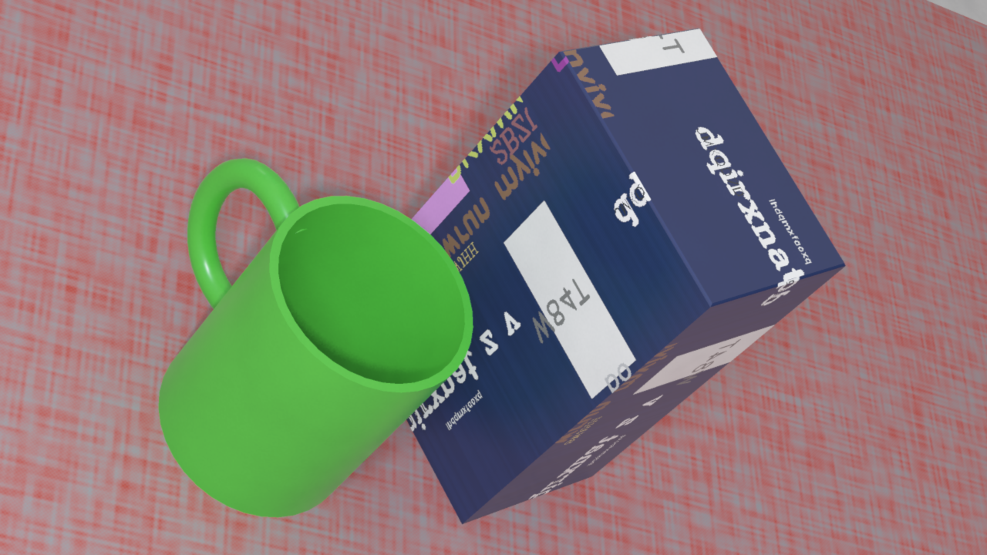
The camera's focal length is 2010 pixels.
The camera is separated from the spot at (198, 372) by 0.66 metres.
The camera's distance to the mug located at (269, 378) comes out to 0.63 metres.
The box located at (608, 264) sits 0.64 metres from the camera.
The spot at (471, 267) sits 0.69 metres from the camera.
